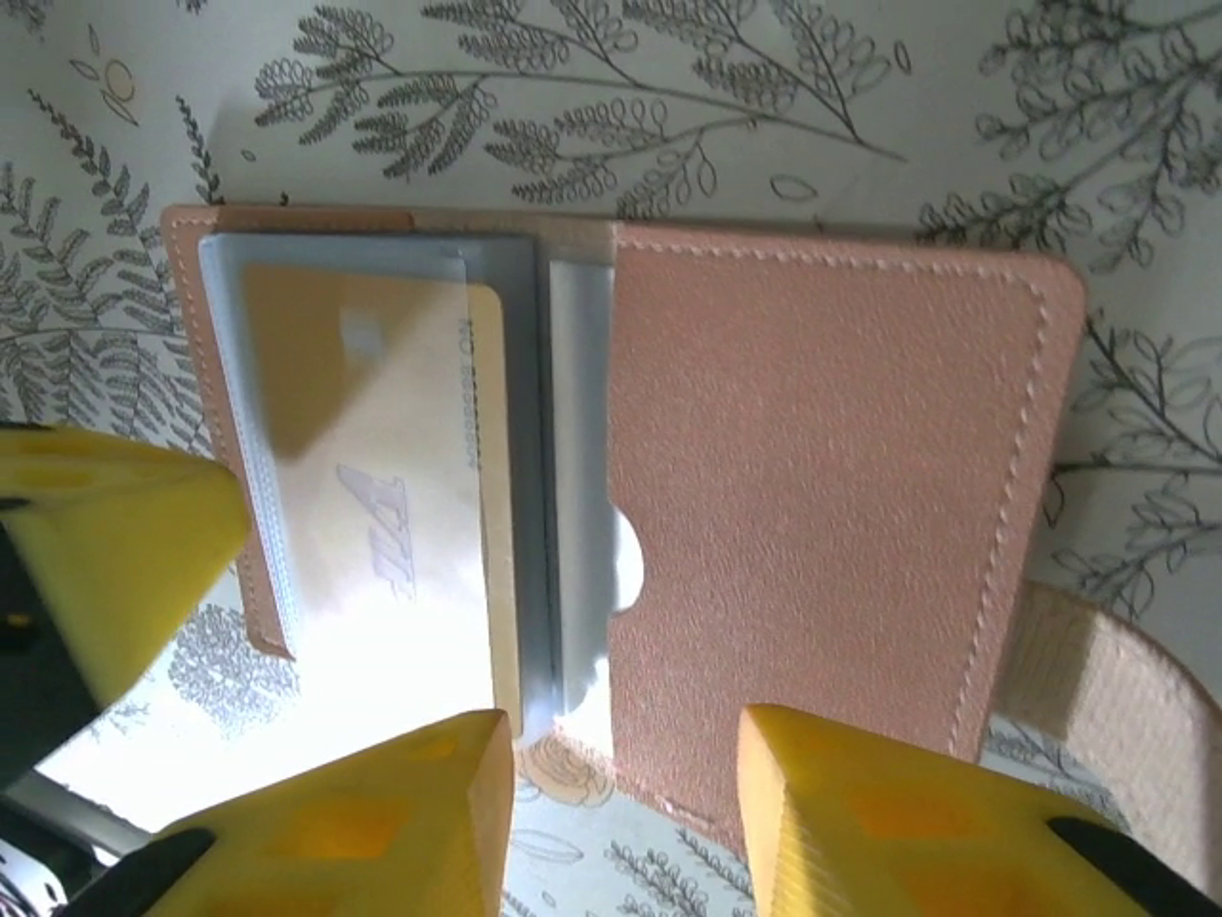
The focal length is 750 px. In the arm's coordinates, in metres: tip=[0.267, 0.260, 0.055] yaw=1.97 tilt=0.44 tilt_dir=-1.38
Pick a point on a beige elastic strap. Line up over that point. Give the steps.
Beige elastic strap: pixel (1089, 679)
Spot straight below the gripper: (698, 625)
Gap right in the picture: about 0.055 m
Gap up in the picture: about -0.003 m
Picture right, in the arm's axes = (cos(yaw), sin(yaw)) = (cos(1.97), sin(1.97)) = (-0.389, 0.921)
Picture up, in the arm's axes = (-sin(yaw), cos(yaw)) = (-0.921, -0.389)
Move = gap right * picture right + gap up * picture up = 0.055 * (-0.389, 0.921) + (-0.003) * (-0.921, -0.389) = (-0.019, 0.052) m
Goal = tip + move = (0.267, 0.260) + (-0.019, 0.052) = (0.248, 0.312) m
Length of the move = sqrt((-0.019)^2 + 0.052^2) = 0.055 m
Lined up to begin with (within 0.02 m)? 0.055 >= 0.02, so no
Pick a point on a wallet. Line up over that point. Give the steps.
Wallet: pixel (833, 411)
Spot straight below the gripper: (698, 625)
Gap right in the picture: about 0.017 m
Gap up in the picture: about 0.037 m
Picture right, in the arm's axes = (cos(yaw), sin(yaw)) = (cos(1.97), sin(1.97)) = (-0.389, 0.921)
Picture up, in the arm's axes = (-sin(yaw), cos(yaw)) = (-0.921, -0.389)
Move = gap right * picture right + gap up * picture up = 0.017 * (-0.389, 0.921) + 0.037 * (-0.921, -0.389) = (-0.041, 0.001) m
Goal = tip + move = (0.267, 0.260) + (-0.041, 0.001) = (0.226, 0.261) m
Length of the move = sqrt((-0.041)^2 + 0.001^2) = 0.041 m
Lined up to begin with (within 0.02 m)? 0.041 >= 0.02, so no
